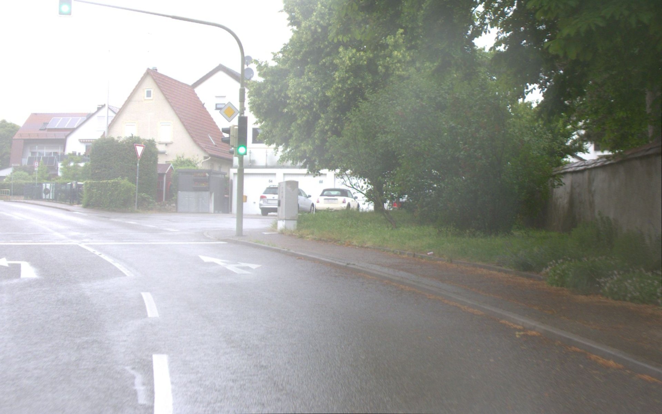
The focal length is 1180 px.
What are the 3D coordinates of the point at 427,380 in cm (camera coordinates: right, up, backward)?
(76, -136, -910)

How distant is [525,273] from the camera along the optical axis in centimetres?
1849

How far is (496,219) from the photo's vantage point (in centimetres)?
2616

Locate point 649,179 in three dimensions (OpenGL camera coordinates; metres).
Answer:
(5.68, 0.41, -20.93)

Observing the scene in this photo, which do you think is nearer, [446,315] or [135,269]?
[446,315]

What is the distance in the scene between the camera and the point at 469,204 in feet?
85.8

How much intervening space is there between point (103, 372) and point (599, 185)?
17891mm

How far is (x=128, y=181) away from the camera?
2219 inches

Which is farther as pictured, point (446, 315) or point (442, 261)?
point (442, 261)

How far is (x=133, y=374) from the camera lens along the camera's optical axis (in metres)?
9.32

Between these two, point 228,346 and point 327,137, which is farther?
point 327,137

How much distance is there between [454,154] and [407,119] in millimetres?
1365

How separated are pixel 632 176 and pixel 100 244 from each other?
11977 millimetres

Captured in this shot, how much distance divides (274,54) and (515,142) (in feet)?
44.7

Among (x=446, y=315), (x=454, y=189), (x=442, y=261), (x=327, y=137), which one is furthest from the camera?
(x=327, y=137)

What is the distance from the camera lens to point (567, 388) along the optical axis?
8801mm

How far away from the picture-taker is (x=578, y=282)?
16.3m

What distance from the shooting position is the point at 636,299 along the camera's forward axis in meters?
14.6

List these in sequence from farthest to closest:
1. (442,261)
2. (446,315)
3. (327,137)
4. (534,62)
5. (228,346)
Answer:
(327,137)
(534,62)
(442,261)
(446,315)
(228,346)

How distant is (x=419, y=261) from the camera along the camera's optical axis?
2091 cm

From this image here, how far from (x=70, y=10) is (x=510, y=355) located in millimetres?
23459

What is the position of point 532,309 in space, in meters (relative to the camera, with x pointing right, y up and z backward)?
(2.30, -1.20, -13.36)

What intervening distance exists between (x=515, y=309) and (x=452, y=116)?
1497cm
